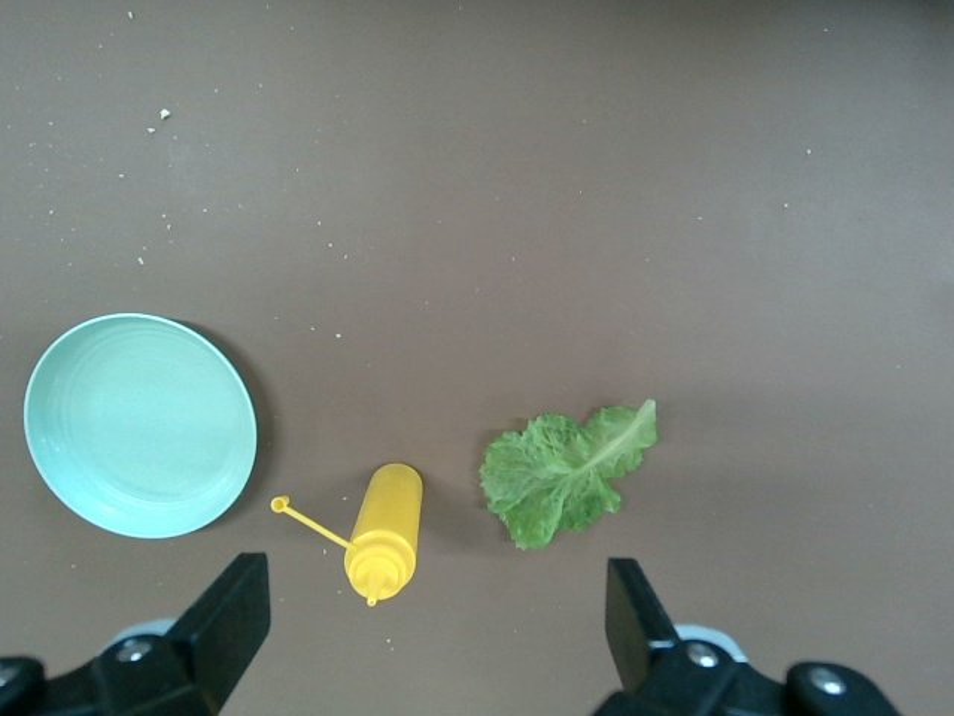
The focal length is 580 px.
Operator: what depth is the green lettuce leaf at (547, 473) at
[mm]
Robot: 500 mm from the camera.
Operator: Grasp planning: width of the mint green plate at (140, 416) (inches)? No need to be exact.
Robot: It measures about 8 in.
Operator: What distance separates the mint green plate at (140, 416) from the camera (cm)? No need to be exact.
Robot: Roughly 51 cm from the viewpoint.
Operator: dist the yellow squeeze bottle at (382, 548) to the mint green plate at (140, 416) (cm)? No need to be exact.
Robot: I get 28 cm.
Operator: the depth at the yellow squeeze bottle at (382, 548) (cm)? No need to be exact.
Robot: Its depth is about 37 cm.
